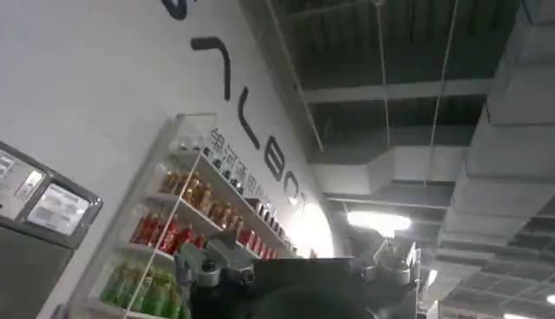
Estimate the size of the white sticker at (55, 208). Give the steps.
Actual size ≈ 9.5 cm
Opposite edges: (39, 200), (78, 221)
Apparent size = √((78 − 39)² + (221 − 200)²) = 44 px
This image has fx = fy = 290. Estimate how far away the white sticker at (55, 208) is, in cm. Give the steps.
Distance from the camera = focal length × actual size / apparent size = 290 × 9.5 / 44 = 62.6 cm
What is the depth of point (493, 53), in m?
3.355
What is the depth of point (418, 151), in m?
4.855
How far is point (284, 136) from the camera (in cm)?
411.6
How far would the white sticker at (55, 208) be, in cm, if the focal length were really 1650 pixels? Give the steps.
Distance from the camera = focal length × actual size / apparent size = 1650 × 9.5 / 44 = 356.2 cm
